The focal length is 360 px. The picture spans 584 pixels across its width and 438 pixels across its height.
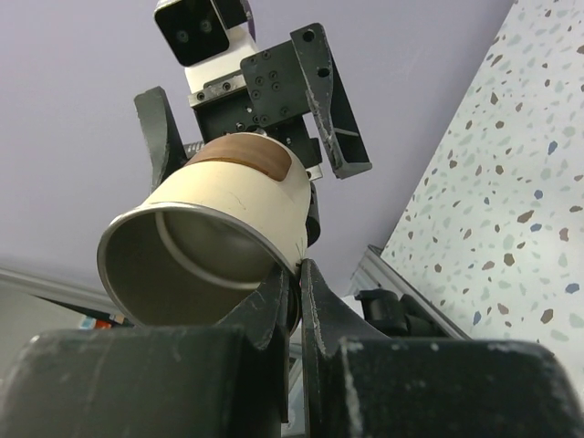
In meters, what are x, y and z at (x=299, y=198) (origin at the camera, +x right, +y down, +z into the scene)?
(0.000, -0.011, 0.155)

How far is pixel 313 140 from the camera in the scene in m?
0.261

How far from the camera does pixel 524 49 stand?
633mm

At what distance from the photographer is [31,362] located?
32 millimetres

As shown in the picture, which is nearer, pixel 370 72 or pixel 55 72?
pixel 55 72

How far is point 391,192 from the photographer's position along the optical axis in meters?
0.817

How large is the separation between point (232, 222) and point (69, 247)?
28.30 inches

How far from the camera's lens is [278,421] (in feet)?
0.246

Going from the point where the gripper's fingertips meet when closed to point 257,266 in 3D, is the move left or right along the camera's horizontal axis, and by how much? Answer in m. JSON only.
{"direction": "left", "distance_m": 0.019}

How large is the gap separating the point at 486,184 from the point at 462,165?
0.082 metres

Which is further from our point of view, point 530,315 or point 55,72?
point 55,72

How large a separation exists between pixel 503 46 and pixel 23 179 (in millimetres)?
926

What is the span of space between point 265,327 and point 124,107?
2.209ft

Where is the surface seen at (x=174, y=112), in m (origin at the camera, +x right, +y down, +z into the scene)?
(-0.229, -0.205, 0.656)

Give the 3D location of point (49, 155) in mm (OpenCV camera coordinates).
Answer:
(-444, -123, 631)

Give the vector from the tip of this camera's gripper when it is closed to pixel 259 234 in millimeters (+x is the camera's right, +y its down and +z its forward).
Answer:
(-12, -14, -32)

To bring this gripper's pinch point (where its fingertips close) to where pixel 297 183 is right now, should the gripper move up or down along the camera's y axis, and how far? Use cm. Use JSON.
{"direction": "up", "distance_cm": 3.6}

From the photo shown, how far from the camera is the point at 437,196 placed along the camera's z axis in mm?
707

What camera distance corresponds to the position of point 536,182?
524mm

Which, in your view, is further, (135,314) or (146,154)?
(146,154)

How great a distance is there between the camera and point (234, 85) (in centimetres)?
25.3

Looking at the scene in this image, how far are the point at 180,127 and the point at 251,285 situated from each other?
56.7cm

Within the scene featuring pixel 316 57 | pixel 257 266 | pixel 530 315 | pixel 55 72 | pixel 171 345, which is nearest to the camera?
pixel 171 345

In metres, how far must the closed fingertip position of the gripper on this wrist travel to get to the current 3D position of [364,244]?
0.722

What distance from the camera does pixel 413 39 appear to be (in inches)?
28.04

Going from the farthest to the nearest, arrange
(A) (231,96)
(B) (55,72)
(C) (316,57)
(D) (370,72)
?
(D) (370,72) → (B) (55,72) → (A) (231,96) → (C) (316,57)

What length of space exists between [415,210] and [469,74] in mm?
307
